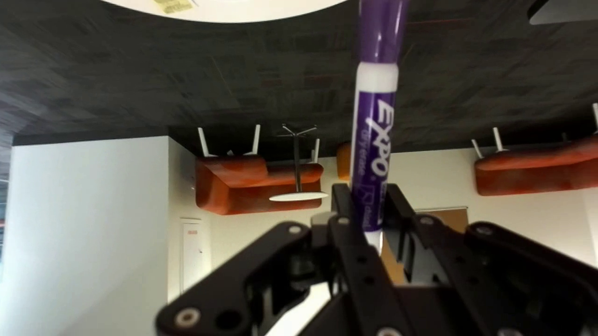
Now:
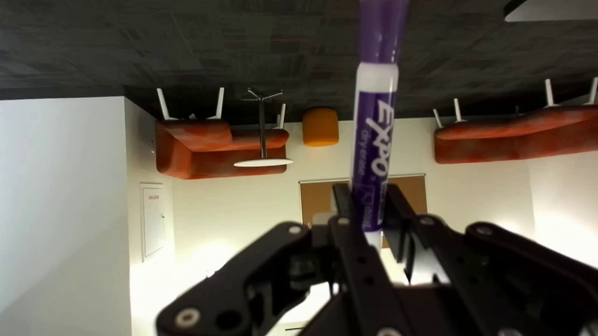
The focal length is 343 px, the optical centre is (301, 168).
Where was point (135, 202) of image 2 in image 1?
[175, 237]
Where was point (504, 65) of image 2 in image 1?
[545, 90]
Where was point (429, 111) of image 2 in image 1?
[467, 142]
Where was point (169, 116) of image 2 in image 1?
[208, 154]
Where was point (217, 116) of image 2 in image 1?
[254, 152]
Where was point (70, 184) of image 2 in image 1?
[117, 219]
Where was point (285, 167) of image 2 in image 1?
[320, 201]
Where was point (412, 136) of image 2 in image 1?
[450, 168]
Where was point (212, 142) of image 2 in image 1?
[249, 177]
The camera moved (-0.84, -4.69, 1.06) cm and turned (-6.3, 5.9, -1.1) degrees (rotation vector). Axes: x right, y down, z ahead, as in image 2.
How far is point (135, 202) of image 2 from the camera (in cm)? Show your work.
Same point in image 1: (175, 237)
Lens distortion: small
With the camera's turn undone = (175, 237) rotated by (6.3, -5.9, 1.1) degrees = (135, 198)
Shift in y = 198 − 202 = -4 px, too small to triangulate
Depth ≈ 327.9 cm
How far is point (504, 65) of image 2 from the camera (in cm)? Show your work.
Same point in image 1: (545, 90)
Lens distortion: small
With the camera's turn undone = (545, 90) rotated by (6.3, -5.9, 1.1) degrees = (503, 60)
Shift in y = 60 − 65 = -5 px, too small to triangulate
Depth ≈ 323.3 cm
